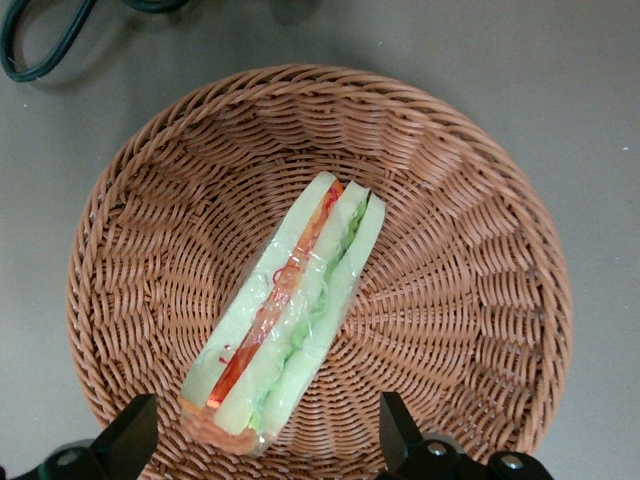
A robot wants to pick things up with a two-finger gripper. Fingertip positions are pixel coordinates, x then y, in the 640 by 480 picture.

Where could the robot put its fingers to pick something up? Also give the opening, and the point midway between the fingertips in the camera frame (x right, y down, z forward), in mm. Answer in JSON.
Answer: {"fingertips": [[231, 270], [355, 340]], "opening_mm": 79, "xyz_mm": [-16, 33, 216]}

